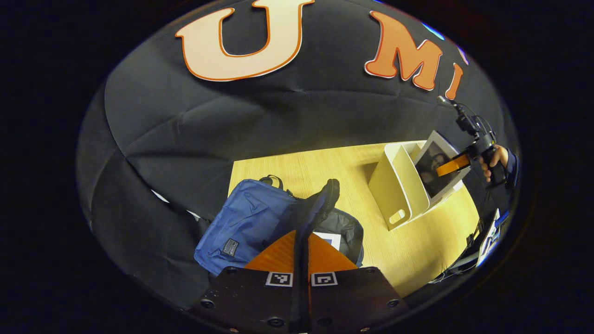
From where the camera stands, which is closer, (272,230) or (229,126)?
(272,230)

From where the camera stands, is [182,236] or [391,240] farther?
[182,236]

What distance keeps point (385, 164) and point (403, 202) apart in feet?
0.47

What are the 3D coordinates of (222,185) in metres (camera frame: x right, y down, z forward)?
(-0.348, 0.078, 0.636)

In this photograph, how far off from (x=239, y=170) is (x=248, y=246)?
15.30 inches

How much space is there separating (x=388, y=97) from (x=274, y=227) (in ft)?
1.89

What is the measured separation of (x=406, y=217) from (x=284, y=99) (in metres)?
0.50

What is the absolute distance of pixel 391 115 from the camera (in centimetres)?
46.0

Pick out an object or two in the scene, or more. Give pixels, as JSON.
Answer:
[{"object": "pale wooden table", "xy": [417, 246]}]

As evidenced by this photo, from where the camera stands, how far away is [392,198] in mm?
367

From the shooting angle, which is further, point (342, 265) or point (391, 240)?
point (391, 240)

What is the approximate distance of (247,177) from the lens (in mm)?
578

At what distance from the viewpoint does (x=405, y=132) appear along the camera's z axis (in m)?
0.57

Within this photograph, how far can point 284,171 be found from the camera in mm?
583

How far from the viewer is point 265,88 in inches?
12.52

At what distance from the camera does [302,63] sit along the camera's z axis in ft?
0.86

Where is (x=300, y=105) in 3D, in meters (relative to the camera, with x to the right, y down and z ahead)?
(0.012, -0.214, 0.389)

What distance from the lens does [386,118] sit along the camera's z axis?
0.47m
